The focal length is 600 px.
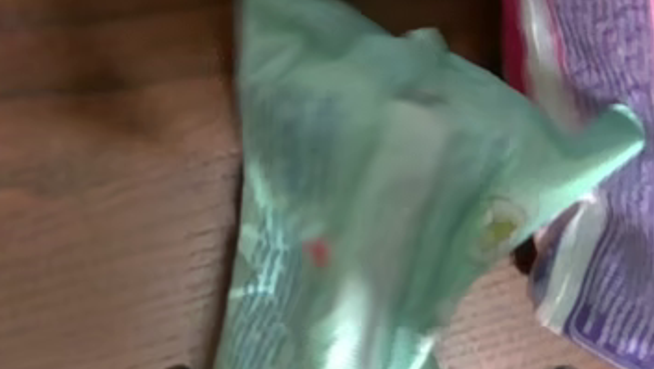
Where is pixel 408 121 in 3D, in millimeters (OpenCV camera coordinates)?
(13, -10, 97)

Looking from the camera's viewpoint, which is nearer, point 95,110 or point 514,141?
point 514,141

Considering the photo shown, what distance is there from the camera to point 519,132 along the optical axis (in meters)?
0.095

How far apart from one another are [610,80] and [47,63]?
0.114 m

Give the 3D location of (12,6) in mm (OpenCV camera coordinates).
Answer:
(-66, -38, 131)

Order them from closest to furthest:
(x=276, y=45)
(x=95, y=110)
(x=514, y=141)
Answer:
(x=514, y=141) < (x=276, y=45) < (x=95, y=110)

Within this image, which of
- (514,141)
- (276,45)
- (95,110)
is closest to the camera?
(514,141)

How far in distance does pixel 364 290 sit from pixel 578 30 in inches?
2.18

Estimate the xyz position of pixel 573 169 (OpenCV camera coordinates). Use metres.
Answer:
(0.039, -0.002, 0.092)

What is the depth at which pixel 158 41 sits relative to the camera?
136 millimetres

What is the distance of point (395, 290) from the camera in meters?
0.097

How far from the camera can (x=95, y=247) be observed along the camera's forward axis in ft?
0.479

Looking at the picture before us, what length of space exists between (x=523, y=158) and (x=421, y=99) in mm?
19

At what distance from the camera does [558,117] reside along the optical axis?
0.102 meters

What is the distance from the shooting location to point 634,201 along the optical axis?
0.101 meters

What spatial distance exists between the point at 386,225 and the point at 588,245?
4.5 cm

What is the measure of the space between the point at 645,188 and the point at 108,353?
5.05 inches

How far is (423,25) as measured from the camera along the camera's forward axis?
14.2 centimetres

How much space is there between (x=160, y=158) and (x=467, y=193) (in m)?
0.078

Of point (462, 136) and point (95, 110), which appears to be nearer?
point (462, 136)

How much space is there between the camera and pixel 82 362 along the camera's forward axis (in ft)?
0.502

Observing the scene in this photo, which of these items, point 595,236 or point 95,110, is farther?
point 95,110

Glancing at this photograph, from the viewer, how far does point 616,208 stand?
106 millimetres
